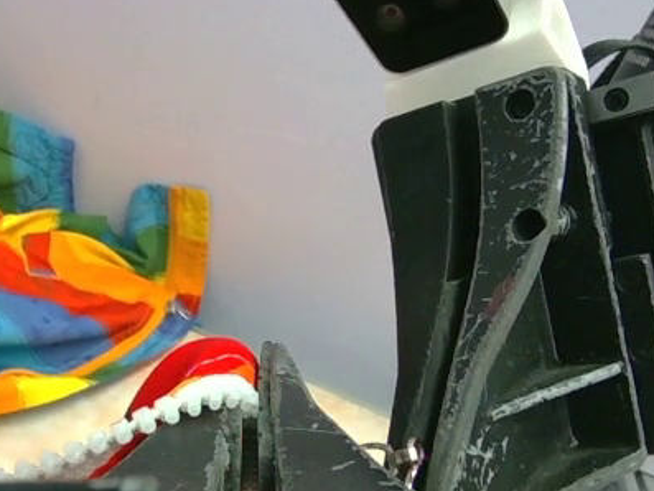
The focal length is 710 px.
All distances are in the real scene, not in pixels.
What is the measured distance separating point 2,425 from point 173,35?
0.366 metres

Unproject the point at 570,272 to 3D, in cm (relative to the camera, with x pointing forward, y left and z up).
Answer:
(18.4, -6.0, -0.7)

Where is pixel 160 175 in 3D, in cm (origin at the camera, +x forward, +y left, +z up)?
(66.0, 15.7, 6.6)

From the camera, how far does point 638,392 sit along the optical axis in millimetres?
182

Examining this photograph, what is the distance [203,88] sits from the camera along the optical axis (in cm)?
63.0

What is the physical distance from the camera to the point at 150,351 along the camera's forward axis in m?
0.536

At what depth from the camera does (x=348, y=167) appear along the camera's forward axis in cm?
62.5

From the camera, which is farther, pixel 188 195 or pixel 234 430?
pixel 188 195

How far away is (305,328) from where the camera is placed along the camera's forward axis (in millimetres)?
672

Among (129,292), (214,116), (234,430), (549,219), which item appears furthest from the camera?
(214,116)

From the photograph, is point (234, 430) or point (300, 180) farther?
point (300, 180)

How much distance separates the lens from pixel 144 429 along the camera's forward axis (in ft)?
0.310

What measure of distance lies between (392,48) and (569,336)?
9.8 centimetres

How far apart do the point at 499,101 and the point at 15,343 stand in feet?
1.249

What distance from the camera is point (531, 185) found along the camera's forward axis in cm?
17.4

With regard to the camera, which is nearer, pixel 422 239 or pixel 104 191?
pixel 422 239

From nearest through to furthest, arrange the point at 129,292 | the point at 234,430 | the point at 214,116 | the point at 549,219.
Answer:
the point at 234,430
the point at 549,219
the point at 129,292
the point at 214,116

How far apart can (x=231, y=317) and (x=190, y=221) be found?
0.101 meters

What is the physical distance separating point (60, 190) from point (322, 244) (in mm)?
256

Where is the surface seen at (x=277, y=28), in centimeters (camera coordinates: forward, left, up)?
(60.4, 4.3, 18.2)

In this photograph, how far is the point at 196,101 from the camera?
0.634 m

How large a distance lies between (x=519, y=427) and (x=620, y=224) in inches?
2.66

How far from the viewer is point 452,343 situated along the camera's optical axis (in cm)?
16.3
